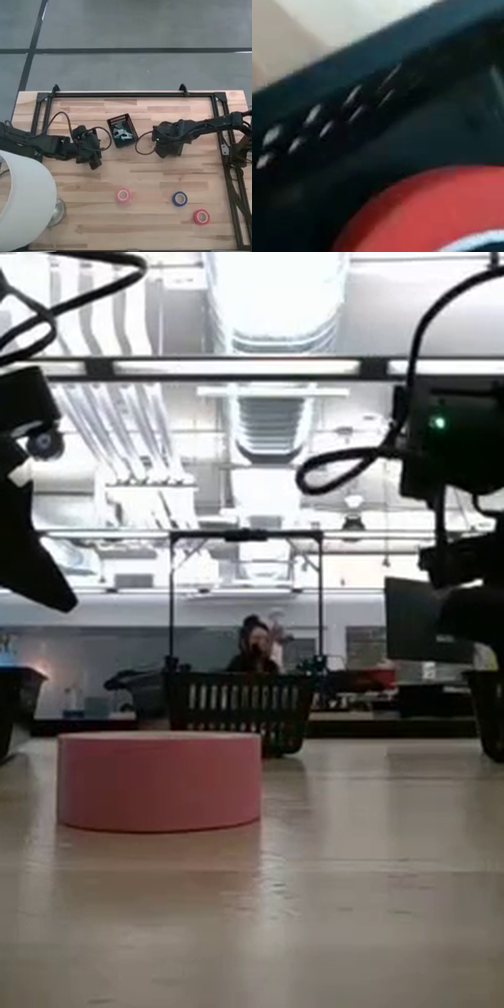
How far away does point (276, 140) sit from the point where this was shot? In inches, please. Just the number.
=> 3.3
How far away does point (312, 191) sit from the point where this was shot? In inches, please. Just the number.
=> 4.9
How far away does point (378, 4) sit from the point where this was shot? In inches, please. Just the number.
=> 5.4
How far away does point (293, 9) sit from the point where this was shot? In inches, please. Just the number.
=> 5.1
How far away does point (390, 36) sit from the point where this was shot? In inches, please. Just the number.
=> 3.0
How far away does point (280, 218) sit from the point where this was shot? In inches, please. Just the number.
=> 4.8
